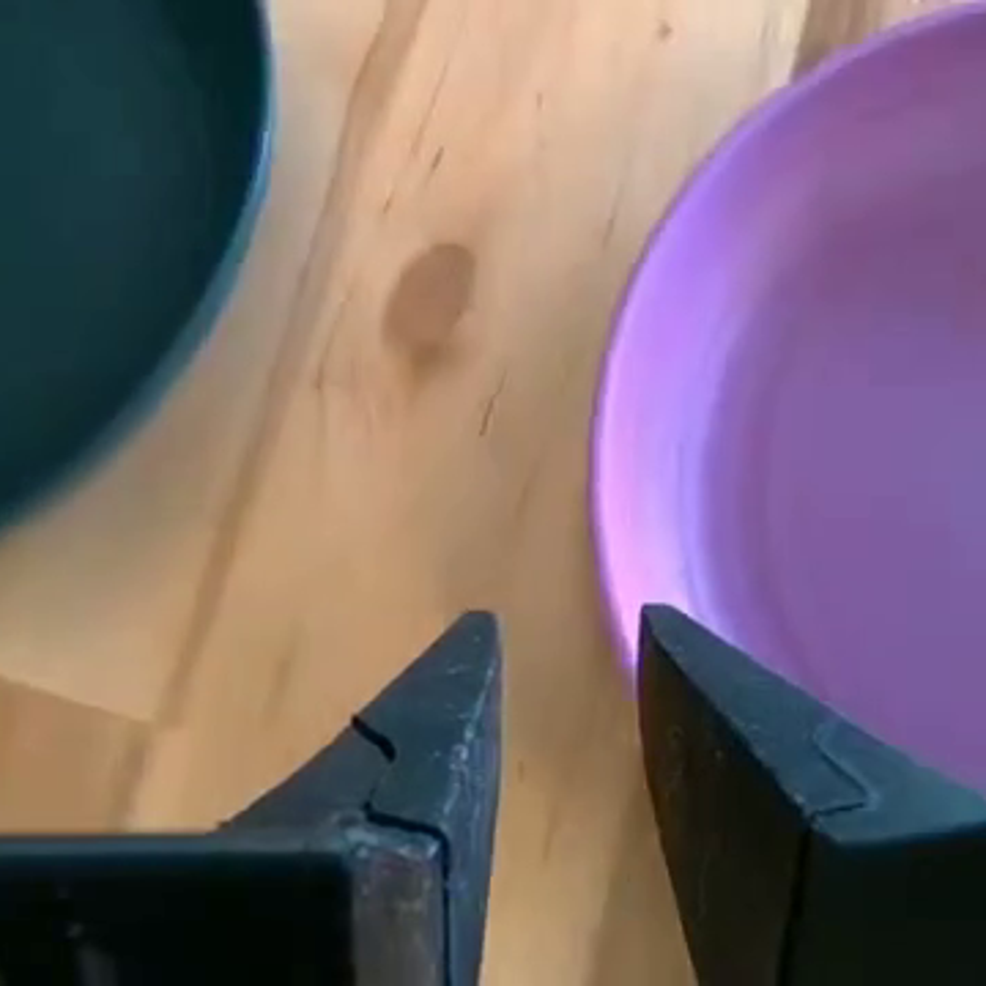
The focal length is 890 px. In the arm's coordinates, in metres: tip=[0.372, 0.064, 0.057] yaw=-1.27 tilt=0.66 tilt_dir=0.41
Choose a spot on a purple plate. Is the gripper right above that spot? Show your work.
Purple plate: pixel (970, 414)
Spot straight below the gripper: (569, 689)
Gap right in the image: about 0.082 m
Gap up in the image: about 0.053 m
Image right, in the arm's axes = (cos(yaw), sin(yaw)) = (cos(-1.27), sin(-1.27)) = (0.296, -0.955)
Image up, in the arm's axes = (-sin(yaw), cos(yaw)) = (0.955, 0.296)
Move = gap right * image right + gap up * image up = 0.082 * (0.296, -0.955) + 0.053 * (0.955, 0.296) = (0.075, -0.063) m
Goal = tip + move = (0.372, 0.064) + (0.075, -0.063) = (0.447, 0.001) m
Distance to move = sqrt(0.075^2 + (-0.063)^2) = 0.098 m
Lined up (within 0.02 m)? 0.098 >= 0.02, so no
